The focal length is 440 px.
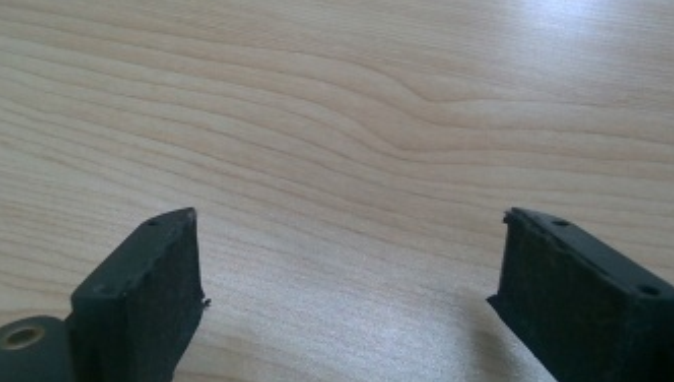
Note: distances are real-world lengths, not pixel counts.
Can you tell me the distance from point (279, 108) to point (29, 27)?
137 millimetres

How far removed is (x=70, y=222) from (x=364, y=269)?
0.309 feet

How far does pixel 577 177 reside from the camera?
0.139 m

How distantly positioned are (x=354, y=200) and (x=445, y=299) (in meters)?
0.040

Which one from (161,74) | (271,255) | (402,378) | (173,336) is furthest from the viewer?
(161,74)

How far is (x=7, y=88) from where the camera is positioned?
0.175 meters

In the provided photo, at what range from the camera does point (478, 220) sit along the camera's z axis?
0.131 m

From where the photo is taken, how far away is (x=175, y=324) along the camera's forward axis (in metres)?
0.079

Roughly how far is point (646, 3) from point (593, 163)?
95 mm

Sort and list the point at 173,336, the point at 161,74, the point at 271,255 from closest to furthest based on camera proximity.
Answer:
1. the point at 173,336
2. the point at 271,255
3. the point at 161,74

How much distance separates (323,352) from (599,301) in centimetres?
6.4

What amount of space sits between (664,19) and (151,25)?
0.698 feet

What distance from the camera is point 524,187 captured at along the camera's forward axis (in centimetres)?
13.8

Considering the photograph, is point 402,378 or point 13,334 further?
point 402,378

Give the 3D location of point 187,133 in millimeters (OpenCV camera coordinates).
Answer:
(-53, -21, 156)

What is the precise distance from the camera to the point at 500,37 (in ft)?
0.592

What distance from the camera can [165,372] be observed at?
0.241ft

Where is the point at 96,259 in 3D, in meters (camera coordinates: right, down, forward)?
(-0.072, 0.020, 0.127)

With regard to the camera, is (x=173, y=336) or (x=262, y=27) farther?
(x=262, y=27)

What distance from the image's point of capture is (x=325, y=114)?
0.159m

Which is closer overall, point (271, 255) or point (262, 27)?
point (271, 255)

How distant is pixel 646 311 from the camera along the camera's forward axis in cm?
6.3

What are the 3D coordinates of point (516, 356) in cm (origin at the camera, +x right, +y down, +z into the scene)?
(4.4, 4.0, 10.8)
